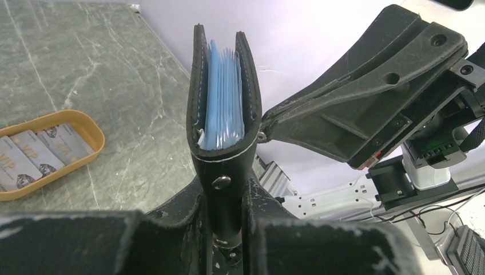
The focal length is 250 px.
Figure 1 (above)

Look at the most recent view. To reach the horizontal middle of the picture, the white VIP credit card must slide right.
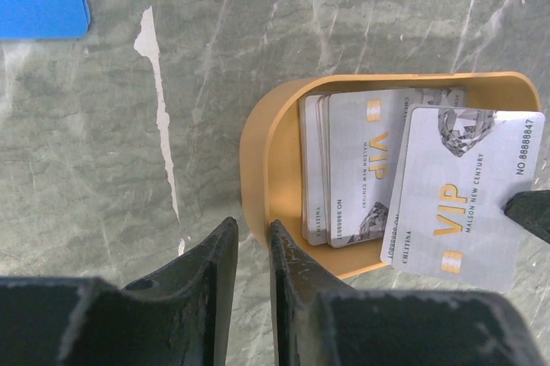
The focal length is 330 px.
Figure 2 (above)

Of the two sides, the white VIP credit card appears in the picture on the right.
